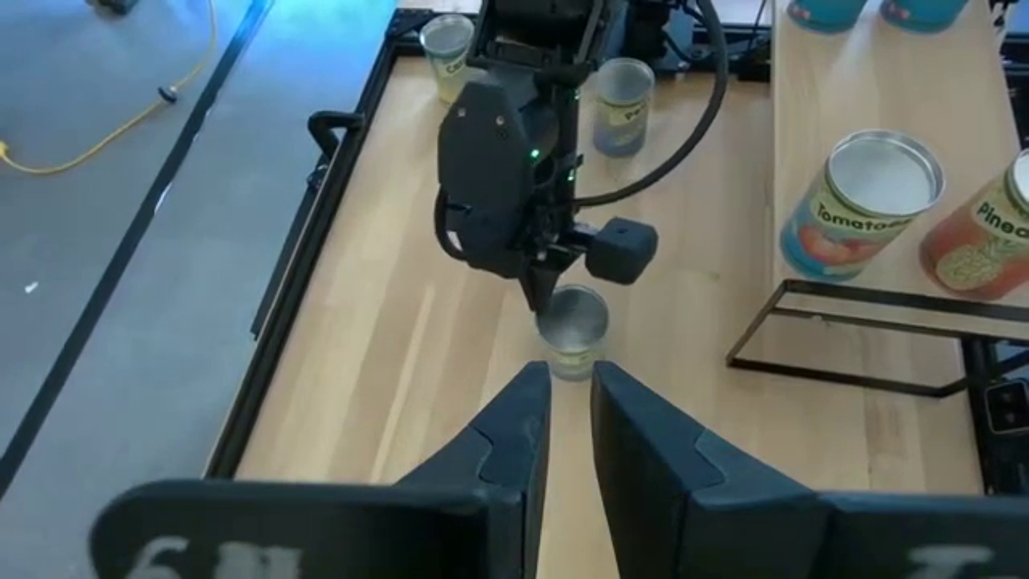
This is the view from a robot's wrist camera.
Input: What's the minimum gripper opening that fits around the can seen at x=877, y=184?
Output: 0.066 m
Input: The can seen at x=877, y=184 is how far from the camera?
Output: 0.336 m
